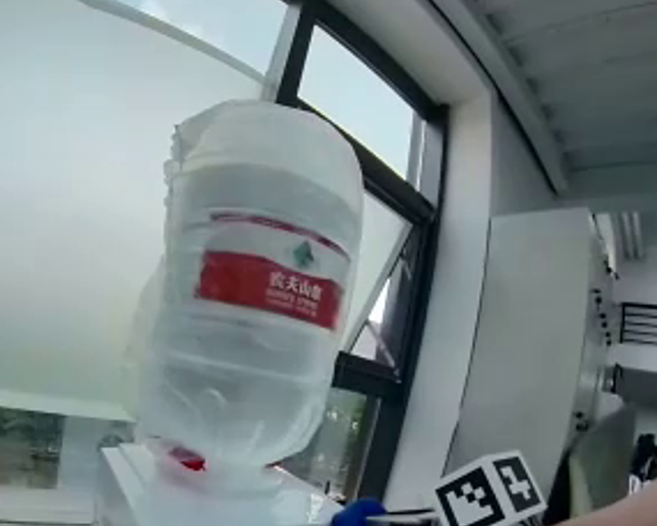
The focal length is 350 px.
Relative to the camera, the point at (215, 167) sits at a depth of 40 centimeters.
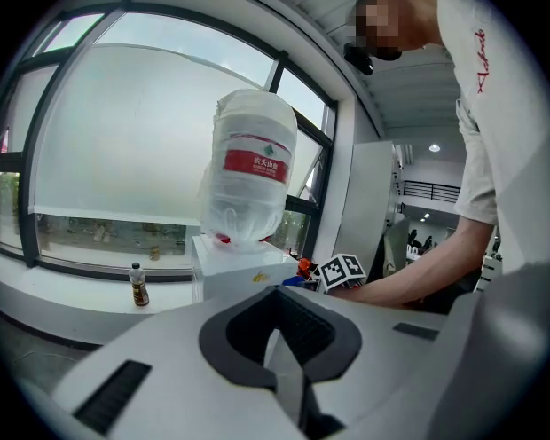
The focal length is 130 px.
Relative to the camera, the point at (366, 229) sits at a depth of 109 centimeters.
